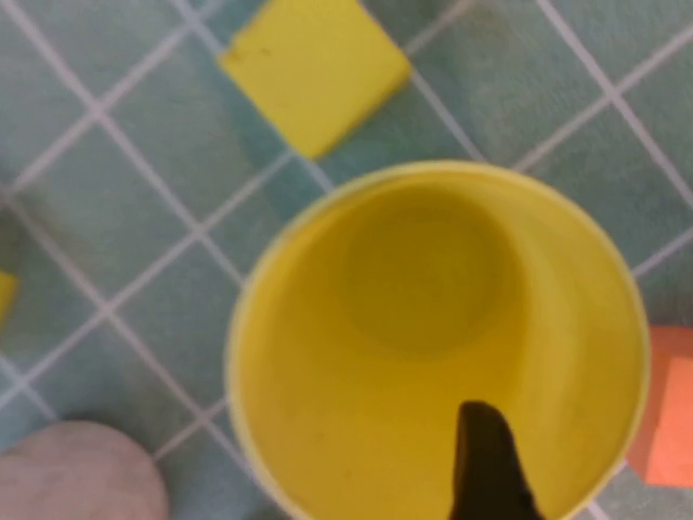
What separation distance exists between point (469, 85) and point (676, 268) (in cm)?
7.9

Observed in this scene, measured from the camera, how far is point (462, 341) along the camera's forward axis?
19.5 centimetres

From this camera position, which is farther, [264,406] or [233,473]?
[233,473]

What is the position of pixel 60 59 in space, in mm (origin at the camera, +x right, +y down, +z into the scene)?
(-82, -62, 195)

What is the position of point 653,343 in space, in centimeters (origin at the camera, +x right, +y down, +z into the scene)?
(8.6, 2.1, 18.0)

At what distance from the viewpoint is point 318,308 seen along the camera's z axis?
0.178 meters

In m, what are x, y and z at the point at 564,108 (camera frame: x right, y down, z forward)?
(0.065, -0.045, 0.187)

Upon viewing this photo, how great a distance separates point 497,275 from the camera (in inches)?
7.53

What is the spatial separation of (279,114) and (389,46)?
0.107 feet

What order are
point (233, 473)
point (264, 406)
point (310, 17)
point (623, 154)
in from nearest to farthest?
point (264, 406), point (310, 17), point (623, 154), point (233, 473)

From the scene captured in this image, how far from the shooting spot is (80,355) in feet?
0.691

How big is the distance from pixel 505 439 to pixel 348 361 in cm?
8.4

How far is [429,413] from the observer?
0.169 metres

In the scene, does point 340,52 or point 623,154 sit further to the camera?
point 623,154

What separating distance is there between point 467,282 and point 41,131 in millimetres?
135

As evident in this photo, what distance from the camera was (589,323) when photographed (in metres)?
0.136

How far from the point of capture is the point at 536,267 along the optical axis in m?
0.167

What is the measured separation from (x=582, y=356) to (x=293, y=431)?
0.063m

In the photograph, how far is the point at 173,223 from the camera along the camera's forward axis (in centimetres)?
20.0

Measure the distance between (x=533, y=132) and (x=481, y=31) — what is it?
32 millimetres

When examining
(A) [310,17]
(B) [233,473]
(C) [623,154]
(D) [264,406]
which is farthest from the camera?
(B) [233,473]

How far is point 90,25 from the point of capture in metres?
0.192

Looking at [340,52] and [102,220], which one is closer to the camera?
[340,52]
